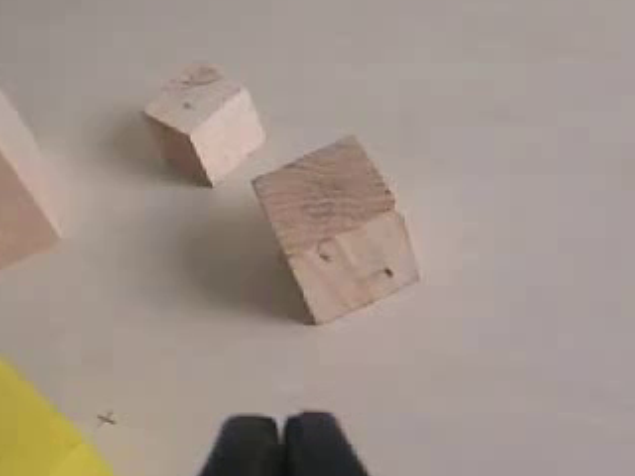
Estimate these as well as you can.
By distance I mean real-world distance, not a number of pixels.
Query: How far are point (298, 383) and point (431, 427) from each other?
Result: Roughly 59mm in a straight line.
Query: How far are point (298, 189) and point (340, 123) from each other?
Result: Roughly 104mm in a straight line.
Query: How far are point (18, 110) and point (2, 302) from each other?
Result: Roughly 147mm in a straight line.
Query: the depth at point (431, 427)?
Result: I'd say 379mm.
Query: How much further away from here is point (340, 123) than point (403, 437)?
Result: Something like 120mm.
Query: Depth reading at point (298, 383)?
Result: Close to 405mm.
Query: What's the distance to point (298, 189) from the camera position?
Result: It's 404mm away.
